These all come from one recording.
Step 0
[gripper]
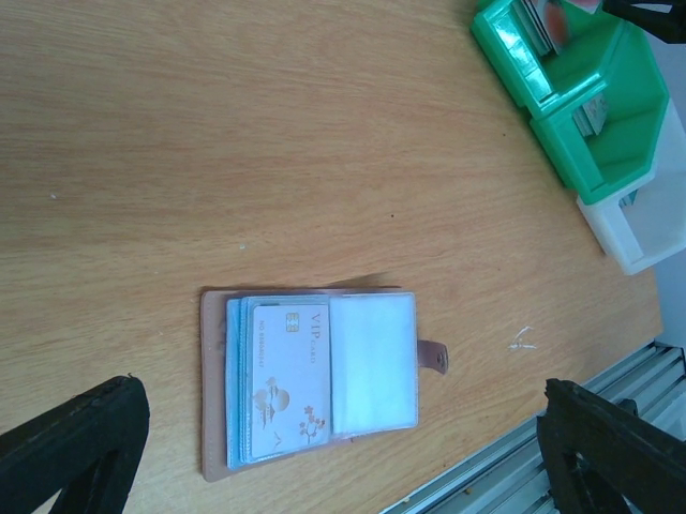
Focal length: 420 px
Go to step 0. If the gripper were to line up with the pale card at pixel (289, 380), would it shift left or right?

Left.

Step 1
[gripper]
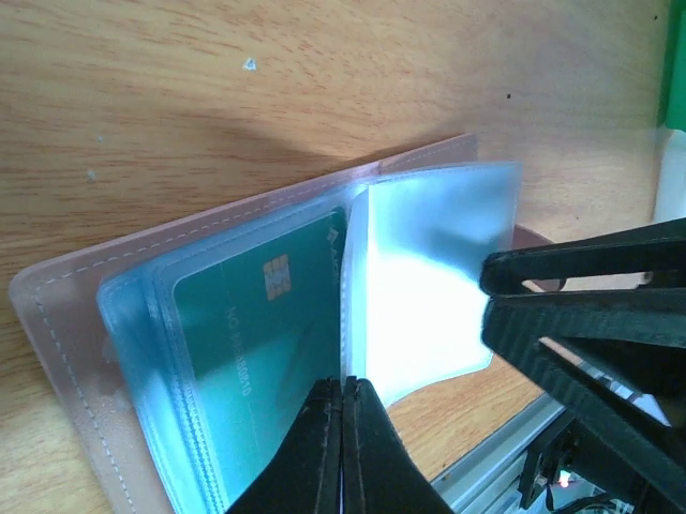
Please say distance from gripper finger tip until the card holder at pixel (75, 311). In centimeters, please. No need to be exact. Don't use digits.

Six centimetres.

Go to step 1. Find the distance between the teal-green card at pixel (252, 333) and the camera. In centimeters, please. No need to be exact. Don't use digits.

Eleven centimetres.

